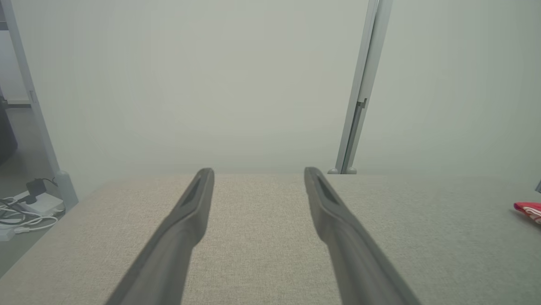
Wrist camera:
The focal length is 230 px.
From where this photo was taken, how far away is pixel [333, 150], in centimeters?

84.0cm

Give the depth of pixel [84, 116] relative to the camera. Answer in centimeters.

66.8cm

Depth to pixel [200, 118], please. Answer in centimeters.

72.6cm

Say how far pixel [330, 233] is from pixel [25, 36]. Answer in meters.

0.897m

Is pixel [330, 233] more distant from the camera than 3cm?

Yes

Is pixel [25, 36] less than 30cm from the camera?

No

